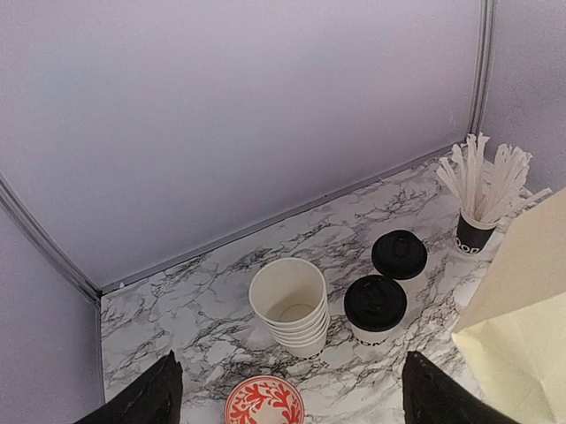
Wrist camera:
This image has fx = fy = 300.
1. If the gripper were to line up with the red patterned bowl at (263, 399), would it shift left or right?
Easy: left.
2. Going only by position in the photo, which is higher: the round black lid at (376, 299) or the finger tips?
The round black lid at (376, 299) is higher in the photo.
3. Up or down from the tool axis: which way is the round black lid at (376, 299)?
It's down in the gripper's frame.
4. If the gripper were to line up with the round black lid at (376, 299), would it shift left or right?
Easy: right.
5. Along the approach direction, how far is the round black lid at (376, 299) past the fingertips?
Close to 9.6 inches.
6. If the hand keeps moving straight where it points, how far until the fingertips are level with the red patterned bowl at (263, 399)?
The red patterned bowl at (263, 399): 7.3 inches.
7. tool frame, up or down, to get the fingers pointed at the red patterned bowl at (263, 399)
You'd move down.
